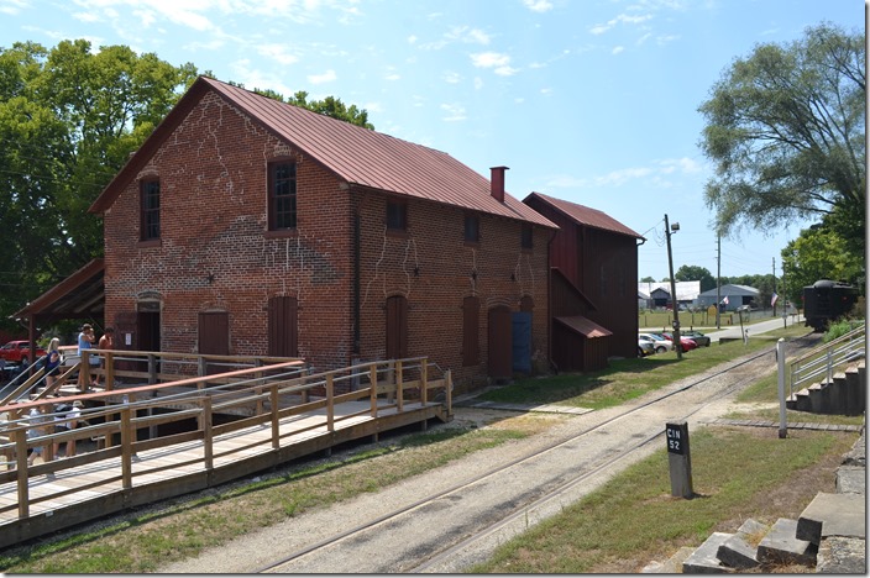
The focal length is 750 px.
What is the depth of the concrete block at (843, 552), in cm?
558.6
